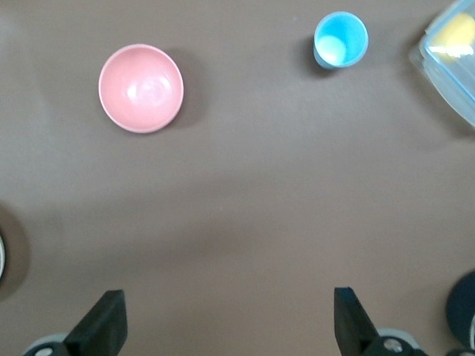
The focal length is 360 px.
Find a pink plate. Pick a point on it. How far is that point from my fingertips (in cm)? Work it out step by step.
Where the fingertips would meet: pixel (231, 293), depth ≈ 16.4 cm
Pink plate: pixel (141, 82), depth ≈ 59.5 cm
Forward = object depth - fingertip depth = 59.5 - 16.4 = 43.1 cm
Right of the fingertips ≈ -18.0 cm
Down from the fingertips ≈ -19.7 cm
Total distance = √(forward² + right² + down²) = √(43.1² + (-18.0)² + (-19.7)²) = 50.7 cm
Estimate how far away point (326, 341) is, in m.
0.635
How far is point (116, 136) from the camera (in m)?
0.617
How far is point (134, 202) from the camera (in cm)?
62.4
